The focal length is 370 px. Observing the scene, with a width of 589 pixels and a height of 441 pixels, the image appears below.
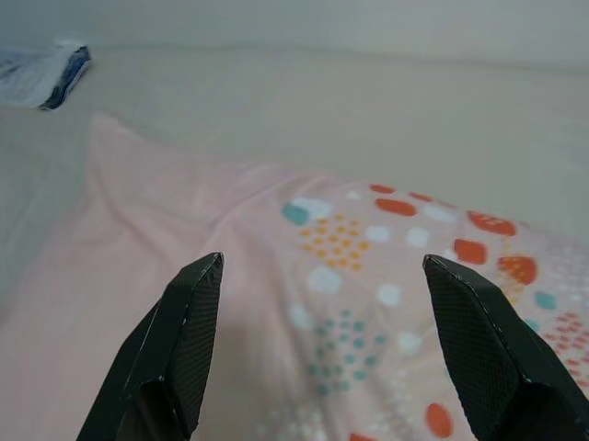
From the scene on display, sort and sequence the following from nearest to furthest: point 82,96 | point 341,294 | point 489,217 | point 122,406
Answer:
point 122,406 < point 341,294 < point 489,217 < point 82,96

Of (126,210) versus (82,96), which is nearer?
(126,210)

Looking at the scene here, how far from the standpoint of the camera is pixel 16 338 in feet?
0.933

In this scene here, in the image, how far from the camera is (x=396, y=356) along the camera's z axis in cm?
26.3

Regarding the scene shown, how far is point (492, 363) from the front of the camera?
77 millimetres

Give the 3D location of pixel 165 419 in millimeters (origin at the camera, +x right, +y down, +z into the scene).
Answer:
(-25, 39, 73)

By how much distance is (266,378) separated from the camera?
26.0cm

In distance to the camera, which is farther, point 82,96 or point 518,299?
point 82,96

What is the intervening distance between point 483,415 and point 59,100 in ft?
2.884

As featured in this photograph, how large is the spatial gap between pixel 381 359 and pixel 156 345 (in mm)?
222

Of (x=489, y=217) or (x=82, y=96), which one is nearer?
(x=489, y=217)

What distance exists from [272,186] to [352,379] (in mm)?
178

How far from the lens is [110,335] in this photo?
27.8 cm

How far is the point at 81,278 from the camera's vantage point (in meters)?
0.306

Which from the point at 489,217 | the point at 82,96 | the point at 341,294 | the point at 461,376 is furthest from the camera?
the point at 82,96

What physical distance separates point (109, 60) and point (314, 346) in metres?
0.795

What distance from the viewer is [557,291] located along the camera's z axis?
0.310m

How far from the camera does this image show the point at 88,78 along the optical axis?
775 millimetres

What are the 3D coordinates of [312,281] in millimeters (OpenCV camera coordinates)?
(15, 50, 286)

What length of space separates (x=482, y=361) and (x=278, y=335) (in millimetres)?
205

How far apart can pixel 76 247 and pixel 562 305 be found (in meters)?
0.407

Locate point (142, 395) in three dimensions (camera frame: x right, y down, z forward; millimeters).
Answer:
(-26, 31, 66)

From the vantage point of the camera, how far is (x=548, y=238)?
352 mm
